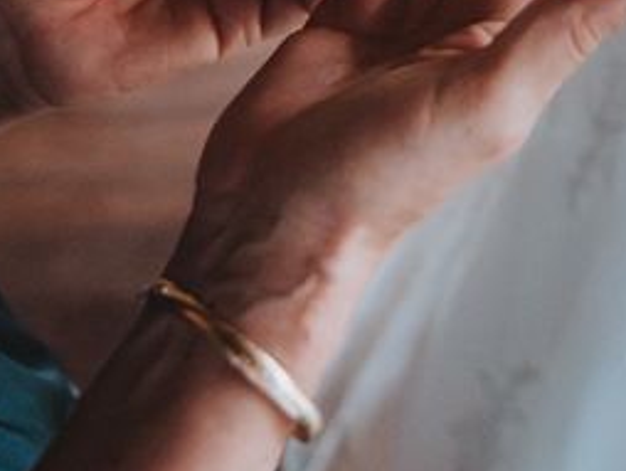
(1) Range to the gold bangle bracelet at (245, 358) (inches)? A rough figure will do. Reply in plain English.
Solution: The z-distance from the camera to the gold bangle bracelet at (245, 358) is 22in.
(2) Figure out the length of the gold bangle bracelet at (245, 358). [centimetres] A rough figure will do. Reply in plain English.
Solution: The estimate for the length of the gold bangle bracelet at (245, 358) is 6cm.
